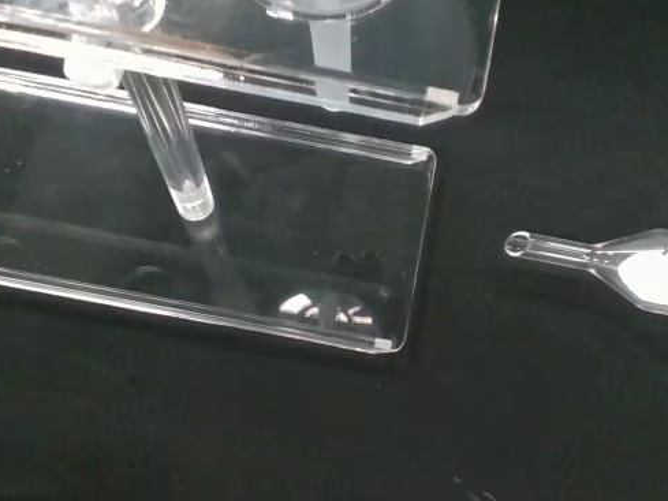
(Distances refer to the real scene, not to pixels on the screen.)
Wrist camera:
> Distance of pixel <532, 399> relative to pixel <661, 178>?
12.1 cm
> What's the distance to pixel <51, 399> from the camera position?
33.8 cm
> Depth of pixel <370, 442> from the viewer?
33.2 cm
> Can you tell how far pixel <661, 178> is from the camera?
37.4 cm
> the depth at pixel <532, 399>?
33.9 cm
